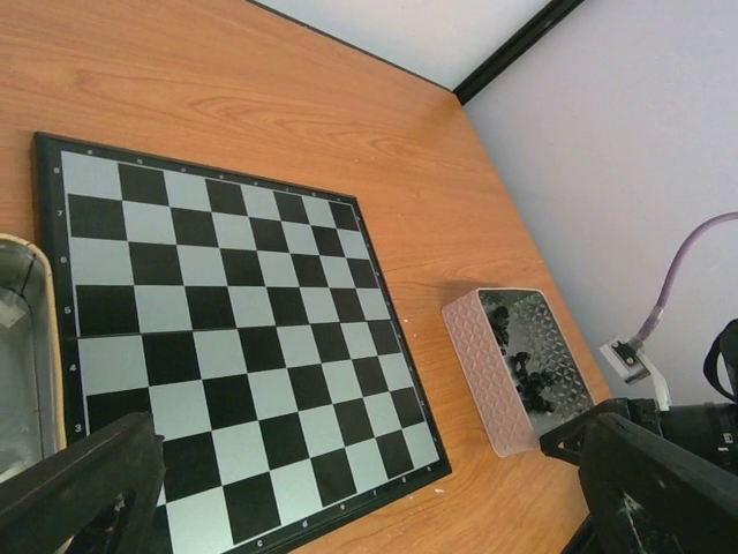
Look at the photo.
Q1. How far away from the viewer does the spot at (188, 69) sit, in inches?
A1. 16.7

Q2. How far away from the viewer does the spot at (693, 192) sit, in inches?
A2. 27.4

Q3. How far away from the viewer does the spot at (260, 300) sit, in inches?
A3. 13.2

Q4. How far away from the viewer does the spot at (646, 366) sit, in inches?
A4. 15.9

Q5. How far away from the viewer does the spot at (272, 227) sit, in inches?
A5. 14.9

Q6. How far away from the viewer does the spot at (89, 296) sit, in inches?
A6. 10.1

